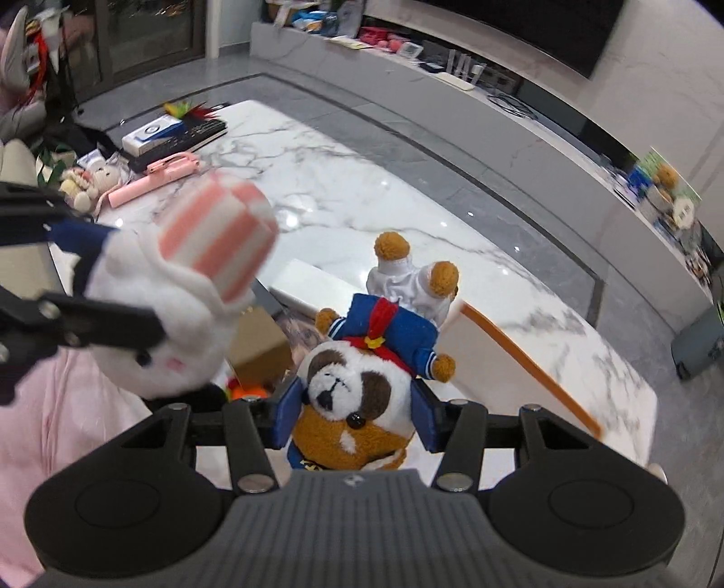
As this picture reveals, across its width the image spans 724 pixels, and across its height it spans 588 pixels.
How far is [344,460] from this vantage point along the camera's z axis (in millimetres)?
124

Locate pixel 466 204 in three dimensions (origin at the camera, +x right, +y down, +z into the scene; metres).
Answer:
(0.446, -0.411, 1.315)

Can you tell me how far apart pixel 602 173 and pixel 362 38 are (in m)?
1.600

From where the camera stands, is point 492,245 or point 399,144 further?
point 399,144

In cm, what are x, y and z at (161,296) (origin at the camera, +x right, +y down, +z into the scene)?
(-6.6, -0.3, 10.0)

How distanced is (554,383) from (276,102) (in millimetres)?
1845

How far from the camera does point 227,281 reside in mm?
111

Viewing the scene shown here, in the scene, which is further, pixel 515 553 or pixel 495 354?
pixel 495 354

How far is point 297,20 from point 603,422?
2.559m

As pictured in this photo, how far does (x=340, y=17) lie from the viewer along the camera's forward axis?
1605 mm

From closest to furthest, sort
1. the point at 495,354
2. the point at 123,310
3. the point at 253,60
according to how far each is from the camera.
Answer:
the point at 123,310, the point at 495,354, the point at 253,60

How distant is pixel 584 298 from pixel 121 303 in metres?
1.465

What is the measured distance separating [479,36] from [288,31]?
1.257 meters

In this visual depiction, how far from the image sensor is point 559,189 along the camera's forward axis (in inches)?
53.26

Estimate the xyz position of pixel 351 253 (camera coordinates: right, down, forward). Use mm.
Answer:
(-9, -71, 481)

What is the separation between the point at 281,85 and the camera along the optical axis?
1720 millimetres

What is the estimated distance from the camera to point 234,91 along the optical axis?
5.283ft

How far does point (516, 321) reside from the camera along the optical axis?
0.473 metres

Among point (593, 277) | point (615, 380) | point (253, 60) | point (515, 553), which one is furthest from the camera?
point (253, 60)

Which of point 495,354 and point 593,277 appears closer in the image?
point 495,354

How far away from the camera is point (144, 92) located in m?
1.505

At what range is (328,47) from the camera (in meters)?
1.640

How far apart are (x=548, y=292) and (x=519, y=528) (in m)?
0.574
